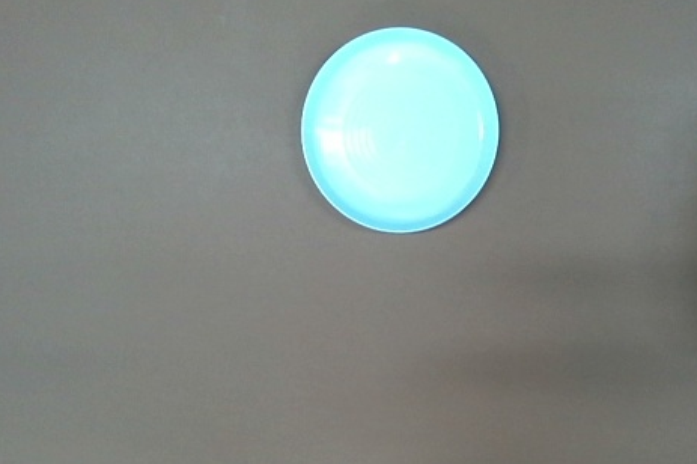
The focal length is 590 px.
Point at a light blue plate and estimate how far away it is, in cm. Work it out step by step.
Location: (399, 119)
Endpoints: (400, 27), (400, 231)
Apparent span = 231 - 27 = 204 px
True span ≈ 18.6 cm
Distance from the camera = focal length × true span / apparent span = 590 × 18.6 / 204 = 53.8 cm
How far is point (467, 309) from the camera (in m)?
0.599
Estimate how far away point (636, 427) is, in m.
0.620
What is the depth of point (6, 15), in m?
0.552
